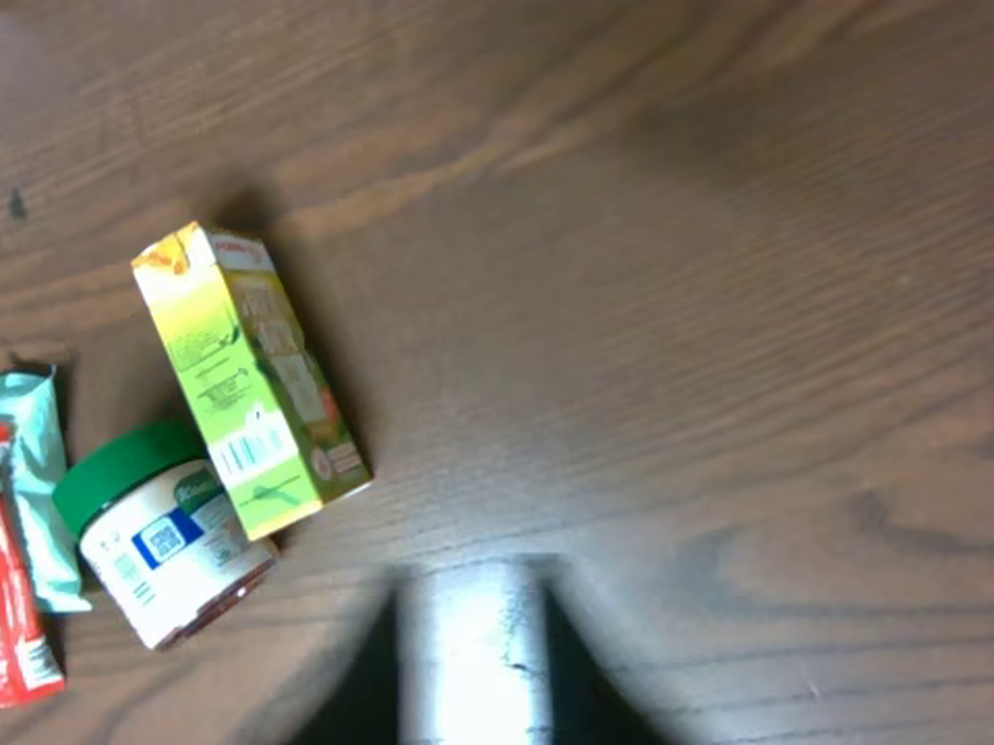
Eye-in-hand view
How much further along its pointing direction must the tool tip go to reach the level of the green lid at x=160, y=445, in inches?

7.1 in forward.

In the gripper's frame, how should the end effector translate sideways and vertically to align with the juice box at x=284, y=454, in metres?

The gripper should go 0.070 m to the left and 0.072 m down.

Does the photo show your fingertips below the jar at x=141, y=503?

Yes.

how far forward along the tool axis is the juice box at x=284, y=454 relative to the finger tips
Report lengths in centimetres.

Still 16.0 cm.

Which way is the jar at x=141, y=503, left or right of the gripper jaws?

My answer: left.

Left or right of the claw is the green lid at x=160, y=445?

Left for the green lid at x=160, y=445.

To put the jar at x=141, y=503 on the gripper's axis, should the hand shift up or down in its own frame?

In the gripper's frame, pointing straight at the jar at x=141, y=503 requires the gripper to move down.

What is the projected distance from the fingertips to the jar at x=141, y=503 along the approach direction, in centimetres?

Approximately 15.7 cm.

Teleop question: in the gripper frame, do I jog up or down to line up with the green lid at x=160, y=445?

In the gripper's own frame, the vertical direction toward the green lid at x=160, y=445 is down.

